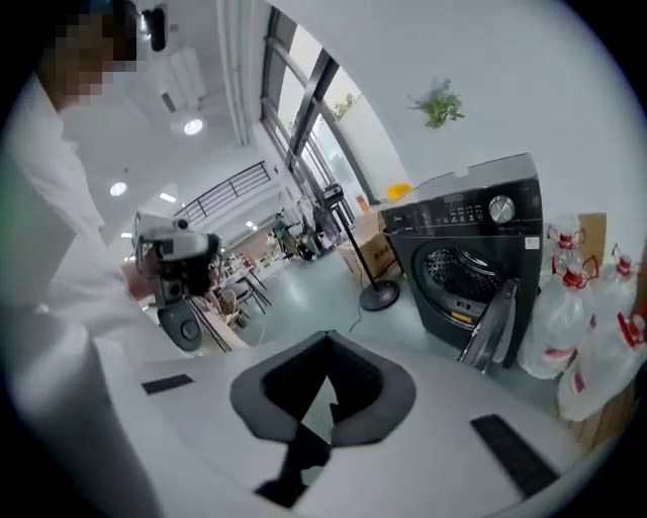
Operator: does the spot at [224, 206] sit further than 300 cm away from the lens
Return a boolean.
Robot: true
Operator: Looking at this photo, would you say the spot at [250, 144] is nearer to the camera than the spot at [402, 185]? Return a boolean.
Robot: false
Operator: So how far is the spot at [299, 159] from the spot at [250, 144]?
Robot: about 255 cm
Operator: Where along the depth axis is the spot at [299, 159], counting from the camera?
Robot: about 341 cm
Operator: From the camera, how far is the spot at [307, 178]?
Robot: about 352 cm
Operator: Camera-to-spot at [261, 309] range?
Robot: about 263 cm
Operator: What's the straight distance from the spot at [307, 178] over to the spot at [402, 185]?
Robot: about 289 cm
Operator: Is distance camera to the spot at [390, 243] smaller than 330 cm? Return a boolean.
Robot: true
